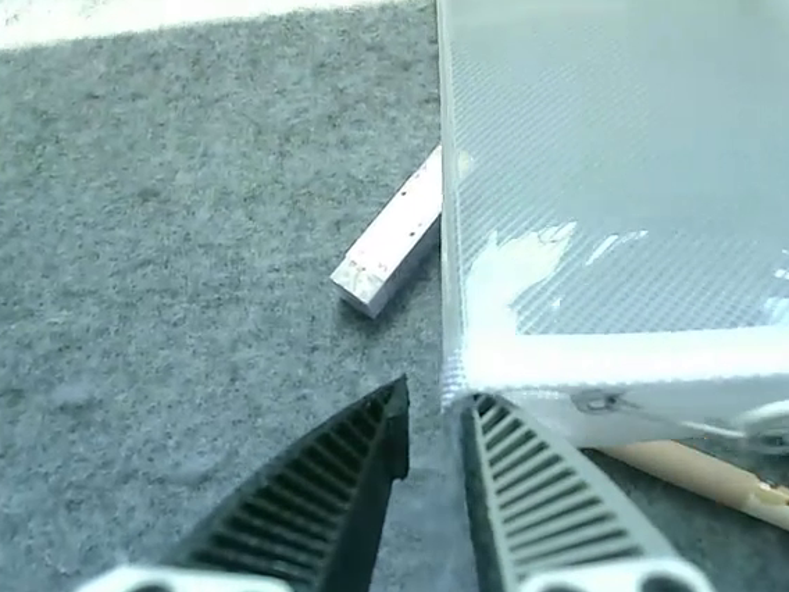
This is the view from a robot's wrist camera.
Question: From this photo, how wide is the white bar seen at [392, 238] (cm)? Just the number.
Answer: 2.0

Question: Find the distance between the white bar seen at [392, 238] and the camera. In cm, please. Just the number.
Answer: 19.4

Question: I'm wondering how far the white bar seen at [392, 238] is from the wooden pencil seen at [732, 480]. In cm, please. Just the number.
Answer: 11.6

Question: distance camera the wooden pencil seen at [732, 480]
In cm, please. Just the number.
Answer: 16.3

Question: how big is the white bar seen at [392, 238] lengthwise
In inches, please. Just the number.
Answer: 1.8

